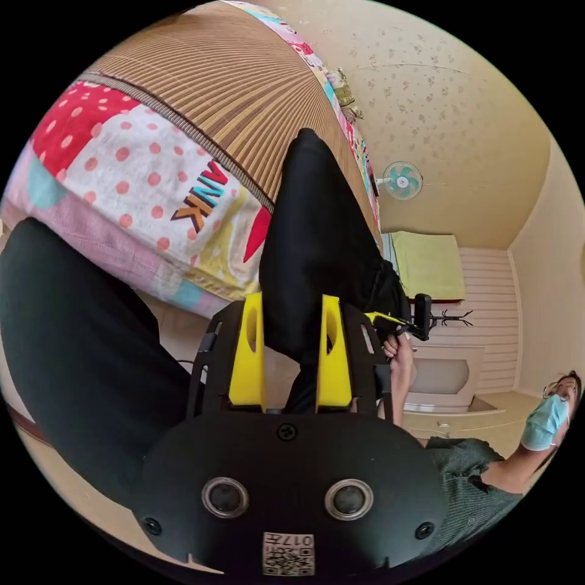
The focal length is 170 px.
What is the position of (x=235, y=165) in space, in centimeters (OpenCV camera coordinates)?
(-6.0, -13.4, 13.5)

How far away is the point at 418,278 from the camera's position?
2.017 meters

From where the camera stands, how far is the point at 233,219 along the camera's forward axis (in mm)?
150

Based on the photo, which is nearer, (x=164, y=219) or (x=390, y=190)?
(x=164, y=219)

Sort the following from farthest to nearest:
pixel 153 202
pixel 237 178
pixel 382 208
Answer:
pixel 382 208
pixel 237 178
pixel 153 202

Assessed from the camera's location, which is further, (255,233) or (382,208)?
(382,208)

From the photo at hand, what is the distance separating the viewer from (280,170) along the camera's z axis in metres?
0.190

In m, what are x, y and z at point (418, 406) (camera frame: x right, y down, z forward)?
(1.801, 1.561, 1.812)

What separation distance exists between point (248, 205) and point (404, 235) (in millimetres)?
2800

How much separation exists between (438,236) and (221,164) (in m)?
3.089

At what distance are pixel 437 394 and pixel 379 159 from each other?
10.147 feet

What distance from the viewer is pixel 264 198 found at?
174 millimetres

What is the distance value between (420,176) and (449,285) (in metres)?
1.574

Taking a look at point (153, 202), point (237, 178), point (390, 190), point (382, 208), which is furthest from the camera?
point (382, 208)

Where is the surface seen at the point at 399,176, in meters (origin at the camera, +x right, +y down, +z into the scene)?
(0.986, -1.159, 1.195)

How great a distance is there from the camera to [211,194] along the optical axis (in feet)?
0.407

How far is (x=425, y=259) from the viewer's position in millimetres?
2030

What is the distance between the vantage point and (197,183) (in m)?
0.110

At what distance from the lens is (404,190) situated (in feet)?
4.155

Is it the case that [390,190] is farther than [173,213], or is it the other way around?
[390,190]

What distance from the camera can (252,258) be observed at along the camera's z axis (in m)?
0.181

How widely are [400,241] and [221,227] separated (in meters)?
2.754

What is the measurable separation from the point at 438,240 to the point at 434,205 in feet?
2.105
